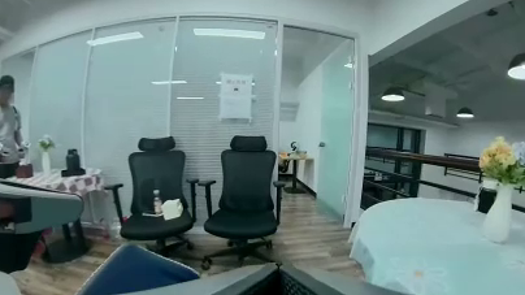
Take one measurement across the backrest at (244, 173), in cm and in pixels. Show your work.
Actual size ≈ 45.0 cm
Edges: (224, 172), (273, 175)
Size in the image = sqrt((273 - 224)^2 + (175 - 172)^2) = 49 px
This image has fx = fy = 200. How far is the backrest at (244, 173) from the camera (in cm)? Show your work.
Depth = focal length * actual size / size in the image = 200 * 45.0 / 49 = 183.7 cm
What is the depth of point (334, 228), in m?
2.35
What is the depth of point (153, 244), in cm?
153.7
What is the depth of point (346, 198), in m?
2.37
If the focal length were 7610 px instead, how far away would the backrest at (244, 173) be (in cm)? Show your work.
Depth = focal length * actual size / size in the image = 7610 * 45.0 / 49 = 6988.8 cm
